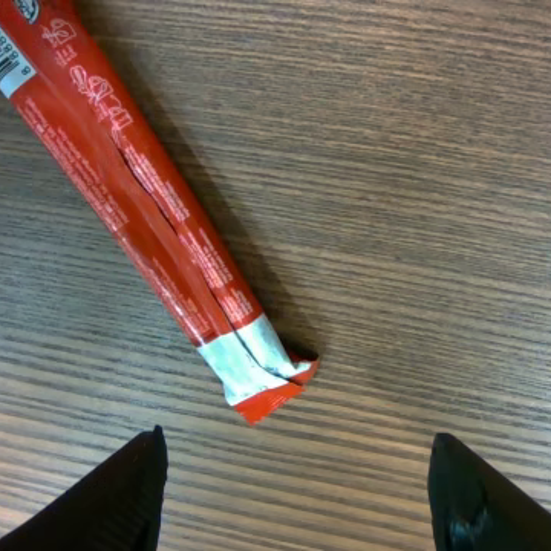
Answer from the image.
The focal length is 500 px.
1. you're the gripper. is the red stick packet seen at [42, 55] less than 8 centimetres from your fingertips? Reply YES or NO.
NO
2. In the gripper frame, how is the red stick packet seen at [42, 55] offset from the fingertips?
left 6.2 centimetres, up 7.0 centimetres and forward 5.9 centimetres
